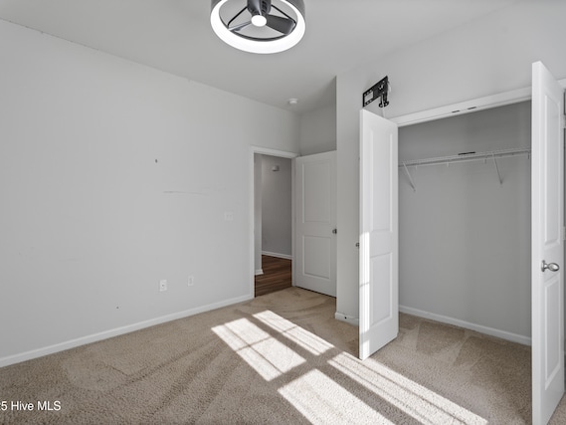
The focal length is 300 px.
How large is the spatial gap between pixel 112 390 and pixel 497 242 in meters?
3.47

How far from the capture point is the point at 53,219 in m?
2.66

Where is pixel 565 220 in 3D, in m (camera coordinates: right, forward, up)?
(1.87, 1.94, -0.05)

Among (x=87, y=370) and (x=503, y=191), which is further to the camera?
(x=503, y=191)

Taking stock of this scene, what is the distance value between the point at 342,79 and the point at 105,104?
8.00 feet

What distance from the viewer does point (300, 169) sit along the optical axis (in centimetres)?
458

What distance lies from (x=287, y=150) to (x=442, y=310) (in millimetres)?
2950

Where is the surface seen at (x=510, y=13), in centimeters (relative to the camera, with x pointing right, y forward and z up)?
(168, 217, 147)

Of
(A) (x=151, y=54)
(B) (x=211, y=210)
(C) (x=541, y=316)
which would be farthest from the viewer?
(B) (x=211, y=210)

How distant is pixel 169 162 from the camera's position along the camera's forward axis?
337cm

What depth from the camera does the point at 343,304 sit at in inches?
132

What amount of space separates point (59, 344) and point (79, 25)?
2.72m

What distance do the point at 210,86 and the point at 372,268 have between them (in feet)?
9.42

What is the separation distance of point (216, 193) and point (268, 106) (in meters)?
1.55

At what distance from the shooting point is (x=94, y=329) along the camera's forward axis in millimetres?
2859

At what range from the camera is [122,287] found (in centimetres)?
304

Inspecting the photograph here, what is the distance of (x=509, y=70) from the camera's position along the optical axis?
2177mm

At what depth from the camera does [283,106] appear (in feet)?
14.3

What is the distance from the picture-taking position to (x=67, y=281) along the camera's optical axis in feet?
8.94

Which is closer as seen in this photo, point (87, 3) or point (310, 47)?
point (87, 3)

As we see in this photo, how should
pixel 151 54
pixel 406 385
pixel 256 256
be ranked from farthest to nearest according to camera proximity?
pixel 256 256, pixel 151 54, pixel 406 385

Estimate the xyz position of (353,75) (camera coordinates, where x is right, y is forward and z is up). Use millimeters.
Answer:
(760, 3189, 1472)
